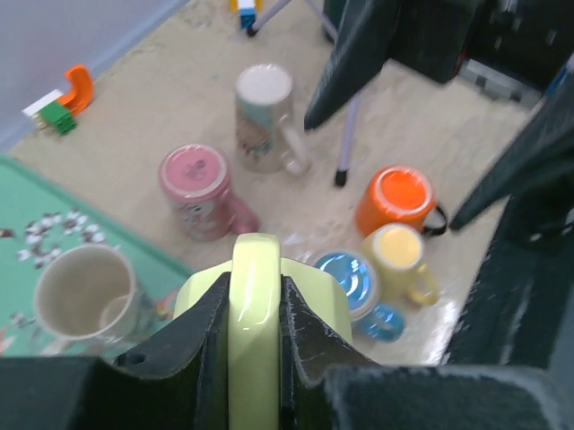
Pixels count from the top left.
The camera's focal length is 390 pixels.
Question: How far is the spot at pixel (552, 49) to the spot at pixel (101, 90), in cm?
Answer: Roughly 67 cm.

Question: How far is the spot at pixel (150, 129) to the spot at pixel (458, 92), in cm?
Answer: Roughly 54 cm.

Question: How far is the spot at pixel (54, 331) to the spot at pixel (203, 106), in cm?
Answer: Roughly 44 cm.

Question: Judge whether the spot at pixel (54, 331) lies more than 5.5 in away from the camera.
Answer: Yes.

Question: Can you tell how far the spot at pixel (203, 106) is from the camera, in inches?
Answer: I'd say 26 in.

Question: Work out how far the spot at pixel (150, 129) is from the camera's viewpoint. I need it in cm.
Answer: Its depth is about 63 cm.

